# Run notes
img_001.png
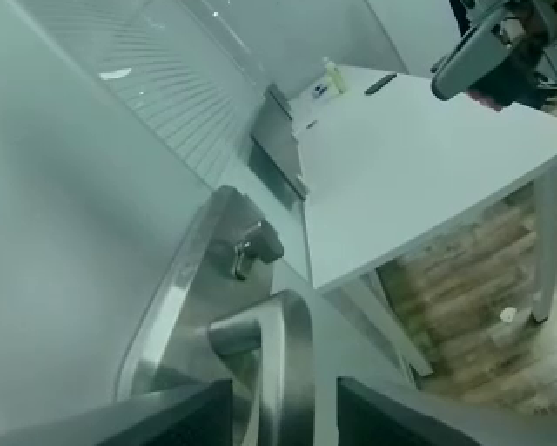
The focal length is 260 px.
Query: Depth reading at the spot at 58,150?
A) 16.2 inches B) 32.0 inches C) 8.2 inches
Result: C
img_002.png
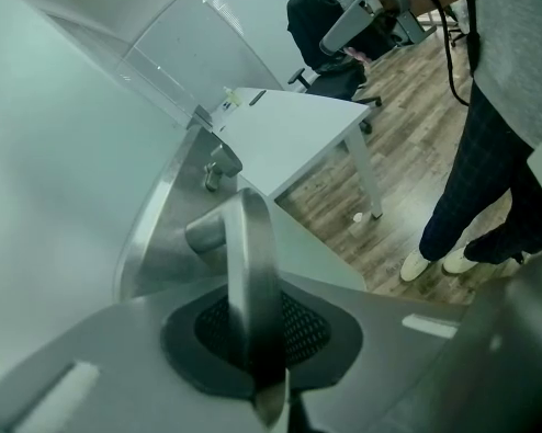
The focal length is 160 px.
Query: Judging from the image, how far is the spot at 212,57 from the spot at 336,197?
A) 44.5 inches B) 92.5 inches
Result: B
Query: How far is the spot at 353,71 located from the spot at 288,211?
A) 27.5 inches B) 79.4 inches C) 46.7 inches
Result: C
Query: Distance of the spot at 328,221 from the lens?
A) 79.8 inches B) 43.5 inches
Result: B
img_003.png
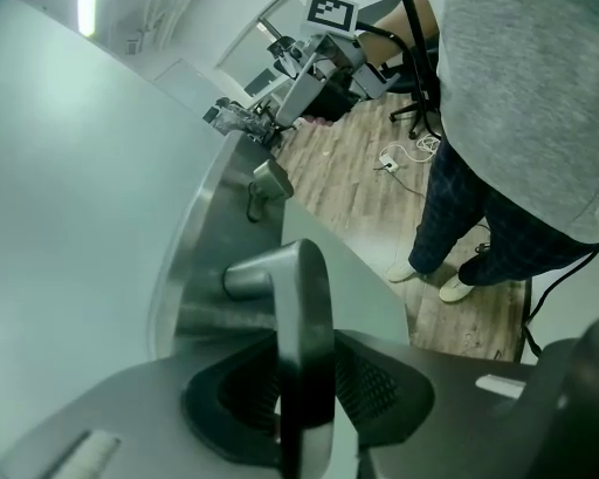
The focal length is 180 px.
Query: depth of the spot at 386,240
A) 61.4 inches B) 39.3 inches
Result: B
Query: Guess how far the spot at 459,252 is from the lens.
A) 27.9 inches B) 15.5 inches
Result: A
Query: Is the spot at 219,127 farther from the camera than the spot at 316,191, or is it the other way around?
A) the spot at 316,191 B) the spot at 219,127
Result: B
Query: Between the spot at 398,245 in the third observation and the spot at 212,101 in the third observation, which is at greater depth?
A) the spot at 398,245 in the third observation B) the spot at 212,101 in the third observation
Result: B
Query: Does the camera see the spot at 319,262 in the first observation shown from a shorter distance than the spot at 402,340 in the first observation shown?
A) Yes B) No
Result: A
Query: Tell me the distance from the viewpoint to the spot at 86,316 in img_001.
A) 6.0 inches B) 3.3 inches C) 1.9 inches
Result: A
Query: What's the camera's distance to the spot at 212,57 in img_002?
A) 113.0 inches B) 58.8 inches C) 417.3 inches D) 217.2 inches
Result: B
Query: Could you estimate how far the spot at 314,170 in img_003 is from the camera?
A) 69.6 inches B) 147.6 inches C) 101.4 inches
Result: A
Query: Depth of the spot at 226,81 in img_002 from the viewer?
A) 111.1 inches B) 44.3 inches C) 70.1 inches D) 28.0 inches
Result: C
